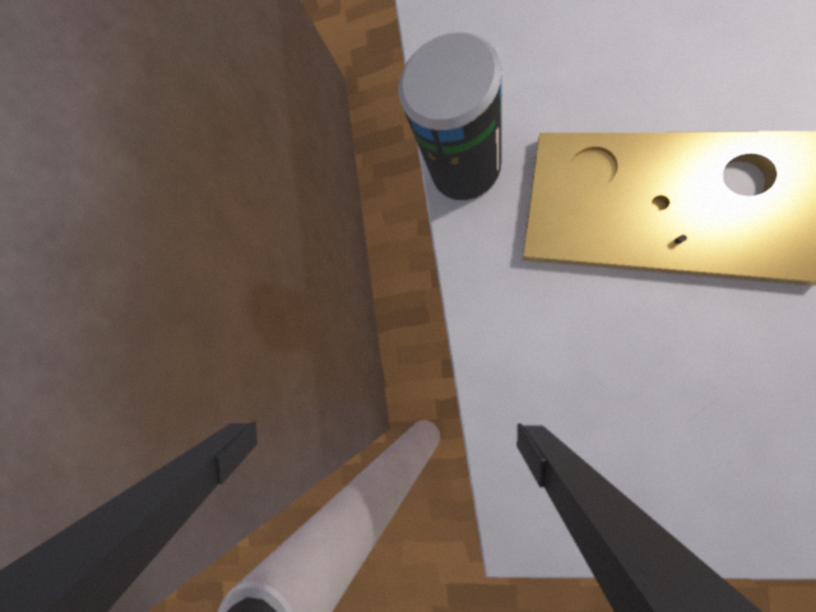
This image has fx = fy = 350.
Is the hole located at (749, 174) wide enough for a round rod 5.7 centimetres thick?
No
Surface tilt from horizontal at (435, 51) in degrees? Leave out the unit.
0
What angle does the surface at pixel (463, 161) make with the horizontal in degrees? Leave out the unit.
90
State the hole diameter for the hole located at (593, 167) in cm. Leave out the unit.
3.7
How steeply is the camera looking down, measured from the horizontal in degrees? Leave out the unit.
74
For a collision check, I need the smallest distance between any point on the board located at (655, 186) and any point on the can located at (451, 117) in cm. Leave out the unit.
2.9
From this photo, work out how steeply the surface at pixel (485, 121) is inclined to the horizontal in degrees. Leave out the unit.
90
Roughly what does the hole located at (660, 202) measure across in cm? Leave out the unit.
1.3
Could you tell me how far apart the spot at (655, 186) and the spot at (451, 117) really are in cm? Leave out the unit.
18.5
